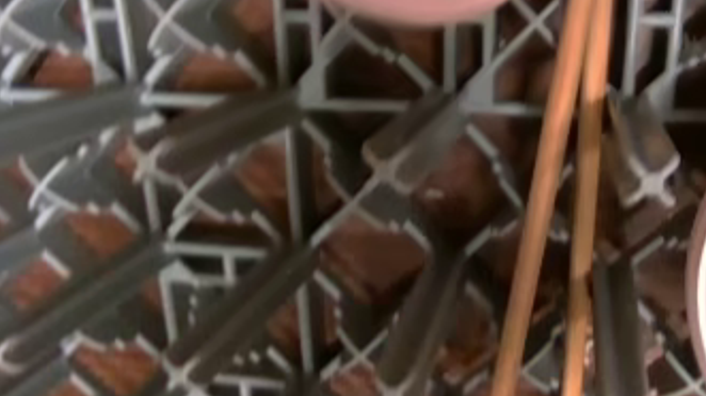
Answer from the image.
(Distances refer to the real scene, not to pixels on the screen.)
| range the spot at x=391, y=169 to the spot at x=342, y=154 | 8.9 cm |
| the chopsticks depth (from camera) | 20.0 cm |
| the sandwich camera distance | not found |
